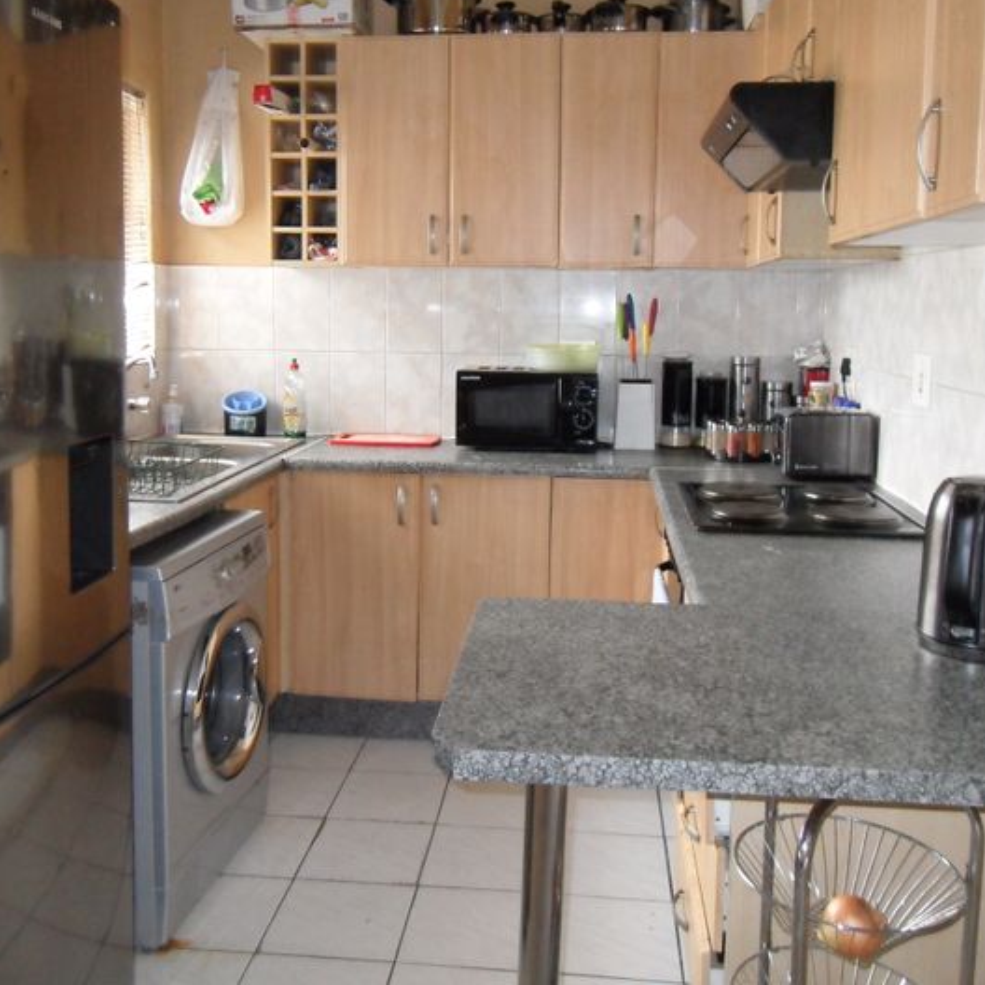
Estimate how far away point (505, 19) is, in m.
3.336
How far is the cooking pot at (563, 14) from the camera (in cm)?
339.1
